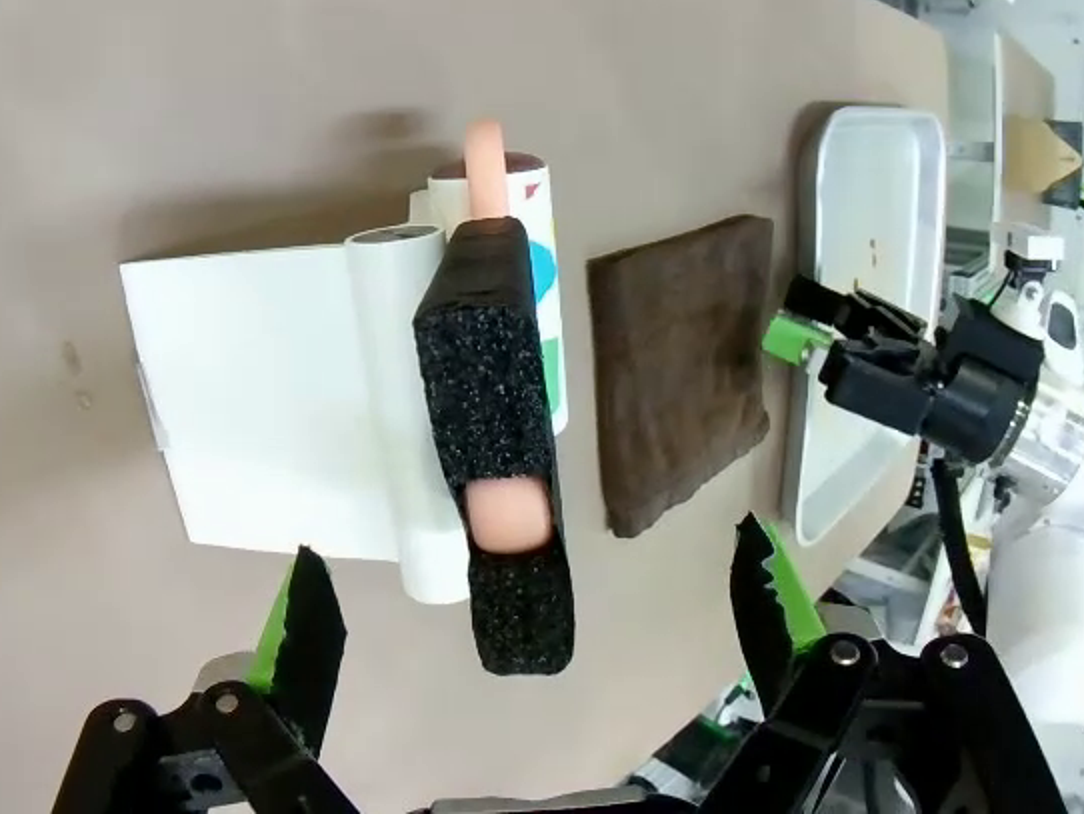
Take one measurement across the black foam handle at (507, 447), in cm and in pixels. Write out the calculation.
Physical size ≈ 2.0 cm
Edge pixels: (438, 457), (553, 442)
Apparent size = √((553 − 438)² + (457 − 442)²) = 116 px
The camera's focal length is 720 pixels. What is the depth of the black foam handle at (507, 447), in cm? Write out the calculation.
Distance = focal length × physical size ÷ apparent size = 720 × 2.0 ÷ 116 = 12.4 cm
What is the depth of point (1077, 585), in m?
0.30
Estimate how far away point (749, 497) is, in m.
0.51
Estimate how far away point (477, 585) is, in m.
0.13
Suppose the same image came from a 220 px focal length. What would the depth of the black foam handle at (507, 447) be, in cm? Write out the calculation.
Distance = focal length × physical size ÷ apparent size = 220 × 2.0 ÷ 116 = 3.8 cm
